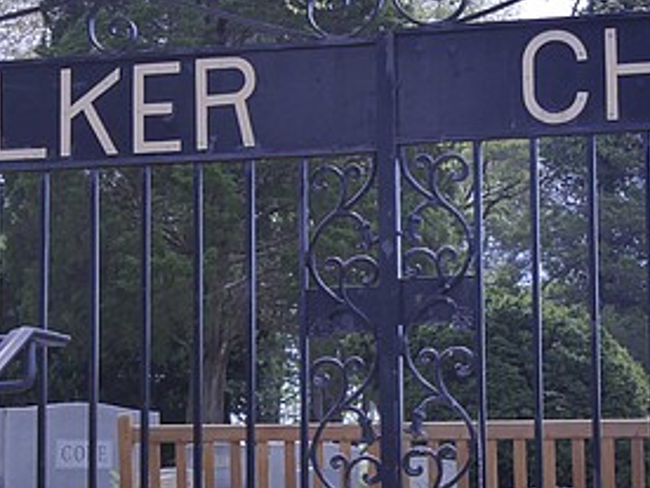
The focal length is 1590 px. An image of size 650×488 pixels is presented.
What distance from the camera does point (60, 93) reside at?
15.4ft

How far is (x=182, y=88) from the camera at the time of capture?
4.63 meters

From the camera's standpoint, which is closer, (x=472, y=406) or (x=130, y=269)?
(x=472, y=406)

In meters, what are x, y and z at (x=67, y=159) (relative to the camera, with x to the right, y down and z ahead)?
(-0.75, -0.25, 4.66)

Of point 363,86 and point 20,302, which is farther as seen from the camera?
point 20,302

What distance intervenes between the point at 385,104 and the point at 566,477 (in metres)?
11.7

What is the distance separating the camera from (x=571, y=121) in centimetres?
436

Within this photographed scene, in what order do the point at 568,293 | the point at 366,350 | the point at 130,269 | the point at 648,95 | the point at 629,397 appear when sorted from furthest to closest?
the point at 568,293 > the point at 130,269 > the point at 366,350 > the point at 629,397 > the point at 648,95

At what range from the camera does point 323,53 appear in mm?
4534

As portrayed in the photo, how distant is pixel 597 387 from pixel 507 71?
0.93 metres

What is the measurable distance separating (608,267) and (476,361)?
92.5ft

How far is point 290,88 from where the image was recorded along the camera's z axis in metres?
4.55

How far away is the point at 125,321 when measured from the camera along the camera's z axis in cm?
2406

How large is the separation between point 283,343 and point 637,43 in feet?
75.3

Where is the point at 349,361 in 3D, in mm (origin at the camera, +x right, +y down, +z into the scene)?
(71, 338, 4532)

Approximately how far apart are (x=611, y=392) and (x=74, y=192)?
1023 cm

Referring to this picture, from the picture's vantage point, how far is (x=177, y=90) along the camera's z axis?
15.2 ft

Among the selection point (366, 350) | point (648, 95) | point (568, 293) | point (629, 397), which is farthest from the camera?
point (568, 293)

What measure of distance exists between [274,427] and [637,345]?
89.3 ft

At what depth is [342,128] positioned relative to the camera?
177 inches

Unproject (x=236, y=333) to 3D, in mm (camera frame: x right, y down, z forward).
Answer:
(-1411, 1435, 25383)

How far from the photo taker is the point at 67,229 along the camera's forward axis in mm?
23690

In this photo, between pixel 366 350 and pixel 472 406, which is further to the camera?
pixel 366 350
